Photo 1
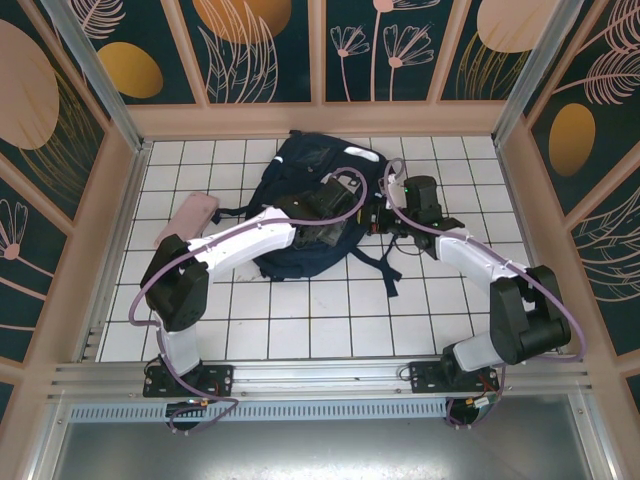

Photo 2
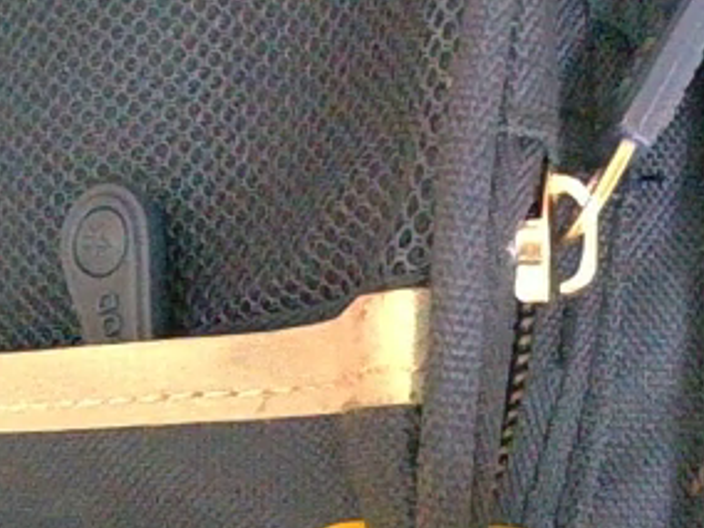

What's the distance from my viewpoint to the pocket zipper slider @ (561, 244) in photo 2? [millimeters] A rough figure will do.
Its depth is about 93 mm.
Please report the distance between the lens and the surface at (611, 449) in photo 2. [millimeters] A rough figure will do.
Approximately 111 mm.
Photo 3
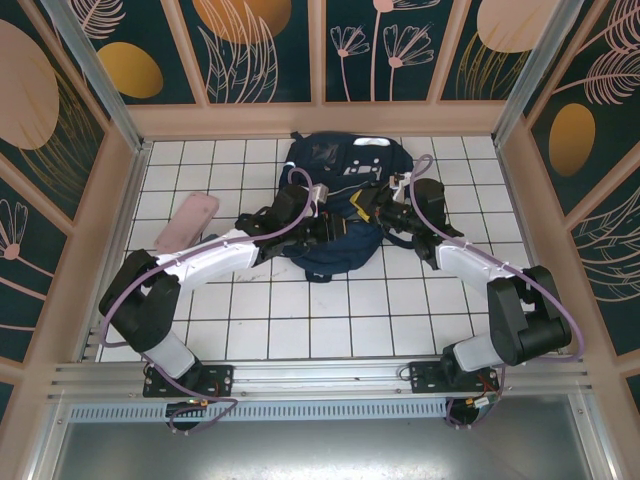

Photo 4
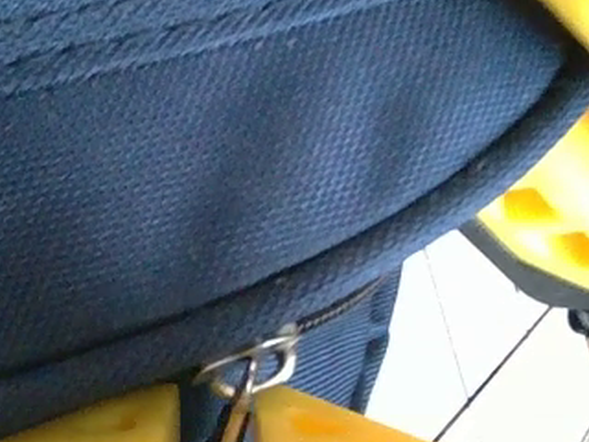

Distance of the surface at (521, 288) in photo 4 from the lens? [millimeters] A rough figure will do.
Maybe 134 mm.
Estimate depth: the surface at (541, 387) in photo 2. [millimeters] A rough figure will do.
102 mm.
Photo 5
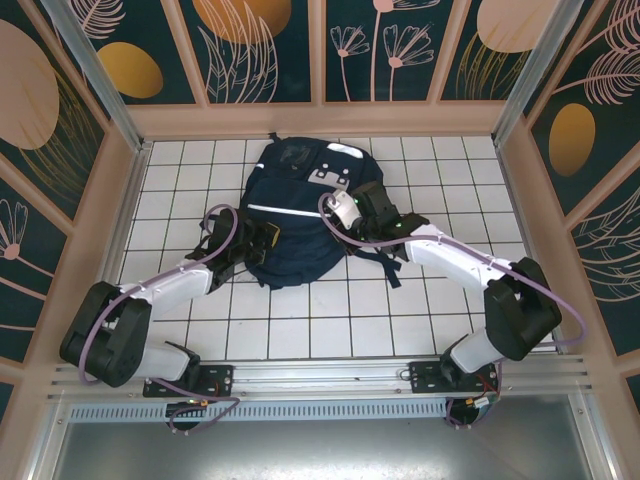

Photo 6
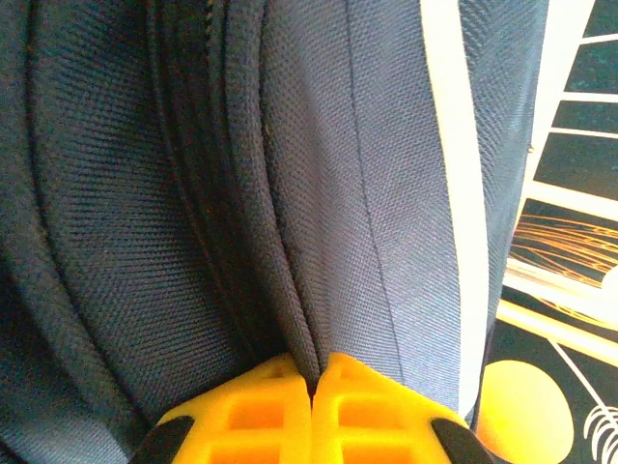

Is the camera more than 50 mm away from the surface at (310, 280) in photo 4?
yep
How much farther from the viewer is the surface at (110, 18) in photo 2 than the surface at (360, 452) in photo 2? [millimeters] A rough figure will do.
Just about 30 mm.
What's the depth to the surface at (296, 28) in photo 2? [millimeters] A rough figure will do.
I'd estimate 113 mm.
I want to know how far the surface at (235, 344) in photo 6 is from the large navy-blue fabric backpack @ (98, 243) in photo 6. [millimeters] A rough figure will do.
Around 35 mm.
